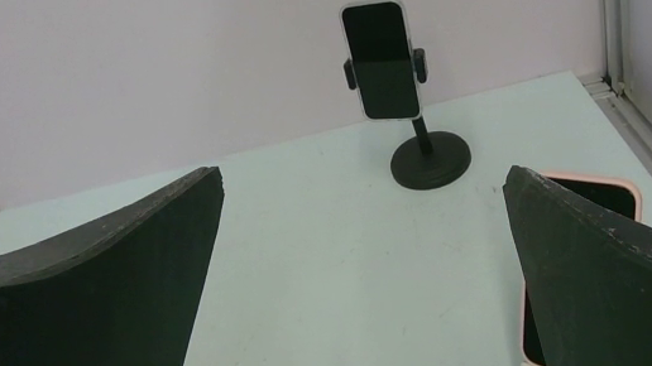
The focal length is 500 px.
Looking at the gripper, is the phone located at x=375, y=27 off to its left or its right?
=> right
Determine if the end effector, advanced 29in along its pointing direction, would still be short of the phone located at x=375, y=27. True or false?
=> false
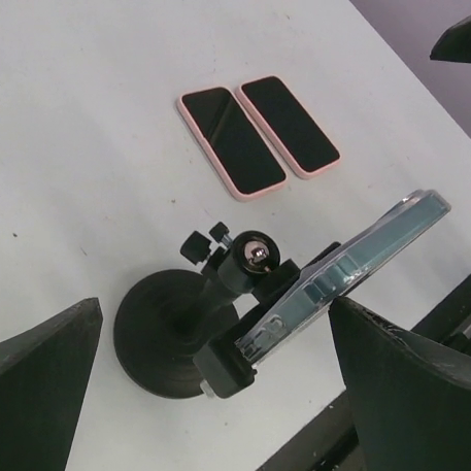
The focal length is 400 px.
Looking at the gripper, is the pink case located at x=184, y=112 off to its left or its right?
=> left
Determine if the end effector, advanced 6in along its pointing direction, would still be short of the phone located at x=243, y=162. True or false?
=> true
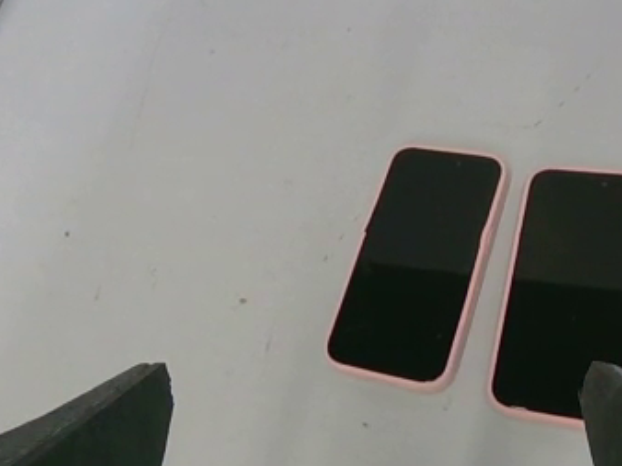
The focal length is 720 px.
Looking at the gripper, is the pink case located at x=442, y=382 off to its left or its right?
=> right
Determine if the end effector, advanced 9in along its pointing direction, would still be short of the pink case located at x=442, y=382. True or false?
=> false
